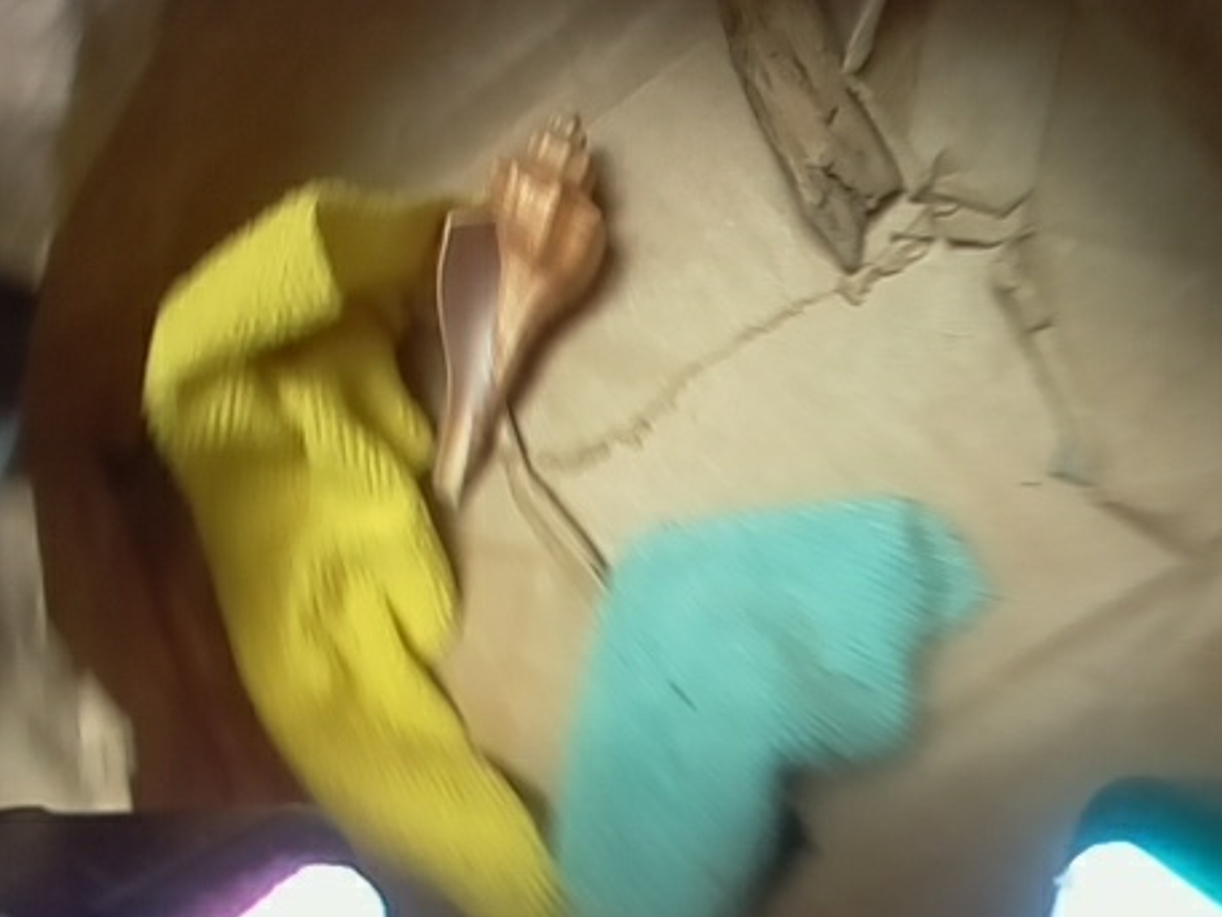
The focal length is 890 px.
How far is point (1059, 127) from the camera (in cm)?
18.1
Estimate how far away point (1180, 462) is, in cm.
17.6
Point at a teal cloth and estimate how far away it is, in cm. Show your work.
Pixel: (751, 690)
Endpoints: (558, 879), (891, 498)
Apparent size = √((891 - 558)² + (879 - 498)²) = 506 px
Physical size ≈ 10.8 cm
Depth = focal length × physical size / apparent size = 890 × 10.8 / 506 = 19.0 cm
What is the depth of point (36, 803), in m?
0.12
